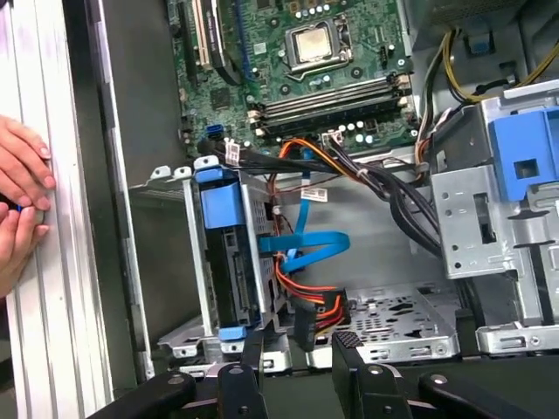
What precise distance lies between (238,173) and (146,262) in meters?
0.112

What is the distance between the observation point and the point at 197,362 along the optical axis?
9.11 inches

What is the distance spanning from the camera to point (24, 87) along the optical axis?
1.526 ft

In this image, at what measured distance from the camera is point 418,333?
0.239 metres

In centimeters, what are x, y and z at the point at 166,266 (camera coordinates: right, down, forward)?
(-10.0, 4.7, 31.1)

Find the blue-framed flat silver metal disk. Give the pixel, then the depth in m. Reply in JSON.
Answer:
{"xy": [234, 262], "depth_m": 0.237}

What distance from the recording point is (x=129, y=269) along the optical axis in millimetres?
234

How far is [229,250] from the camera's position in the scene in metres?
0.236

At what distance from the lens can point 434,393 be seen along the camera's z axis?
0.335 ft

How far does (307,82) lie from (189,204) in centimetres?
20.5

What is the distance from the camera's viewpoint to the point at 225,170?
0.237m

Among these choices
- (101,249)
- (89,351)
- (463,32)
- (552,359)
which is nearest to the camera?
(552,359)

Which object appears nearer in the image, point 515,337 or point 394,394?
point 394,394

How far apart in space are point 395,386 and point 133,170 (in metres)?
0.227

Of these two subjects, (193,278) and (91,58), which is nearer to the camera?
(91,58)

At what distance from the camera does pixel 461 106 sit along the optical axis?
0.341m

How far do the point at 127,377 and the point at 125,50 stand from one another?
0.258m

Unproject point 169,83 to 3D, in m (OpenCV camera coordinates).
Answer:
(-0.118, -0.144, 0.377)
